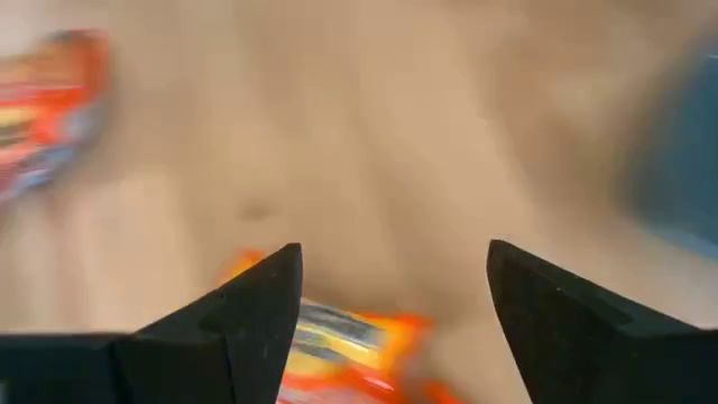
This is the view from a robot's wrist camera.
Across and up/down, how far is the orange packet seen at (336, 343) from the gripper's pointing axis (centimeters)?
Left 2.3 cm; down 8.3 cm
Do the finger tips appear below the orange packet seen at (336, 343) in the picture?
No
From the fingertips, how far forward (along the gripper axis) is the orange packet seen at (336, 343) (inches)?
Around 2.3 in
